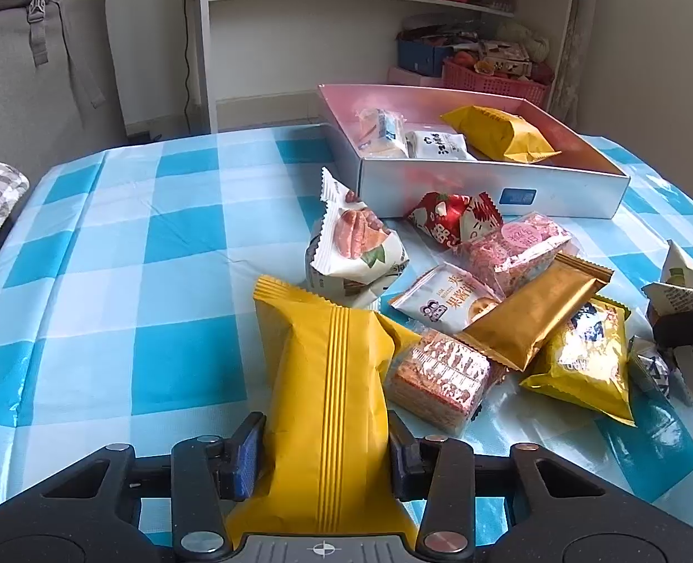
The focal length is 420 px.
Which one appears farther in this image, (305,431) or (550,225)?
(550,225)

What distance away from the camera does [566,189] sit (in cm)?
29.8

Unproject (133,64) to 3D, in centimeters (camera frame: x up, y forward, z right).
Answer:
(62.0, 93.2, -57.5)

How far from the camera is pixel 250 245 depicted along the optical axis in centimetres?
26.0

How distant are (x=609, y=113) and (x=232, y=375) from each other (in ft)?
4.16

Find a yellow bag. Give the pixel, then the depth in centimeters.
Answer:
[587, 365], 17.9 centimeters

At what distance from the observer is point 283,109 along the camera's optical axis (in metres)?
1.25

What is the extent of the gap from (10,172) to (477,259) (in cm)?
39.7

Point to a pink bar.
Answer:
(515, 250)

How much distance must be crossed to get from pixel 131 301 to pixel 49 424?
8.6 cm

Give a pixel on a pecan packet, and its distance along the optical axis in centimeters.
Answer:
[353,242], 19.1 centimeters

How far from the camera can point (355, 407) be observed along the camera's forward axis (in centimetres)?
11.9

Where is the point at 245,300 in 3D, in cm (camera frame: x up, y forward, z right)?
(-1.0, 22.3, -5.5)

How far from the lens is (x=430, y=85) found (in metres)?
1.15

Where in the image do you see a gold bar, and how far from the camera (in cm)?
(531, 314), 19.8 cm

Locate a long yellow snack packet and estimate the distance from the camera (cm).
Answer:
[325,376], 12.7 cm

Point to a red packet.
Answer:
(453, 214)

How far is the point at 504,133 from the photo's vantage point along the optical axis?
35.1 centimetres

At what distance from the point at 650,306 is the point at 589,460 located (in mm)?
108

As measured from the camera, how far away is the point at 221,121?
1.20 meters

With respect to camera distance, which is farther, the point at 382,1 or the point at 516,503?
the point at 382,1

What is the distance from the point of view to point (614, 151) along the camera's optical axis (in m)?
0.49

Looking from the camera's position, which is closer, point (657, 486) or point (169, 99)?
point (657, 486)
